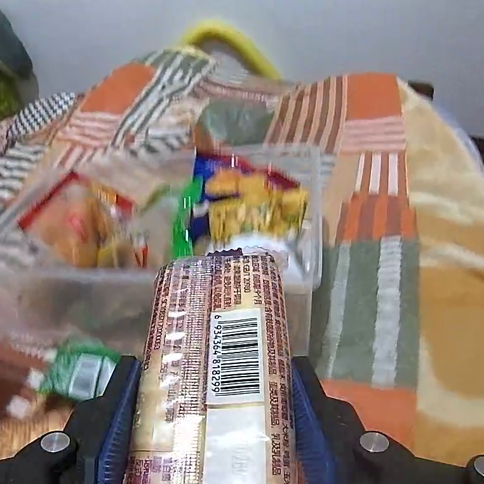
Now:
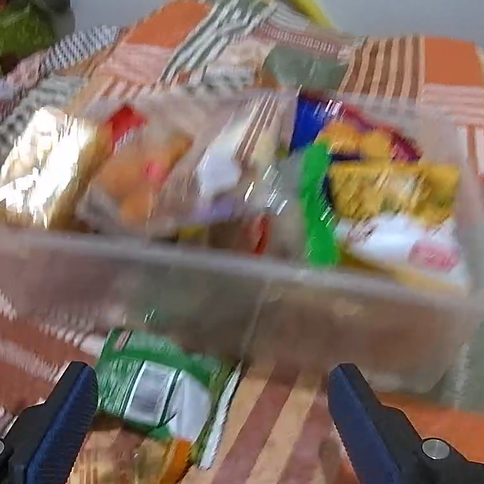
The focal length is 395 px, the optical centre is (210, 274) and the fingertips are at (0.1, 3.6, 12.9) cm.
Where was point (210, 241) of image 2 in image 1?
[115, 264]
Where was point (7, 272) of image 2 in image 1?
out of view
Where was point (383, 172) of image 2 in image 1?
[247, 204]
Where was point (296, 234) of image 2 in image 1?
[164, 252]
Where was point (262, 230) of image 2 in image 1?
[144, 252]
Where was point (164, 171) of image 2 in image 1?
[83, 219]
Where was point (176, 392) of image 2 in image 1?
[103, 373]
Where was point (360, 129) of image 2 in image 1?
[241, 173]
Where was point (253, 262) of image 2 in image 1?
[144, 275]
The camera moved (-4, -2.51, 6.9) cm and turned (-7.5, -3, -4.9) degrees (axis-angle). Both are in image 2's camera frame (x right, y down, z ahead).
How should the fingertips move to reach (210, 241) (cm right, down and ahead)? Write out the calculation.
In image 1: (115, 264)
Lens distortion: small
Corrected for the turn = (115, 264) rotated by (7.5, 3, 4.9) degrees = (139, 205)
Shift in x = 139 - 210 = -71 px
Pixels from centre = 139 - 210 = -71 px
Depth = (focal length * move right - pixels from centre * move ahead) / shift = (395 * (-4) - (-71) * 6.9) / (-71) = (-1580 - (-489.9)) / (-71) = -1090.1 / (-71) = 15.4 cm
Right of the camera = (x - centre x) * depth / focal length = (210 - 210) * 15.4 / 395 = 0.0 cm
Down from the camera = (y - centre y) * depth / focal length = (241 - 274) * 15.4 / 395 = -1.3 cm
Offset = (right, down, depth) - fingertips = (0.0, -1.3, 15.4) - (0.1, 3.6, 12.9) = (-0.1, -4.9, 2.5) cm
Between the fingers? no
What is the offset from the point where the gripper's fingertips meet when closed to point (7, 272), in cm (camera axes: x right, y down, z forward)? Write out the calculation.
In image 1: out of view, so can't triangulate
Estimated depth ≈ 20.0 cm
Right of the camera ≈ -11.4 cm
Down from the camera ≈ -0.1 cm
Offset = (right, down, depth) - fingertips = (-11.4, -0.1, 20.0) - (0.1, 3.6, 12.9) = (-11.5, -3.7, 7.1) cm
Between the fingers? no
